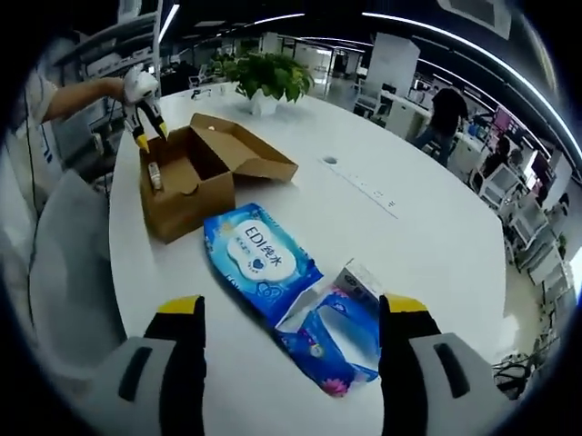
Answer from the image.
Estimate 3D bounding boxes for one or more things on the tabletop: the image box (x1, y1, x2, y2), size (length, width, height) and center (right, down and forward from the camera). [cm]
- blue tissue pack: [204, 203, 380, 397]; [30.6, 11.0, 6.1]; [-0.5, 9.9, 23.2] cm

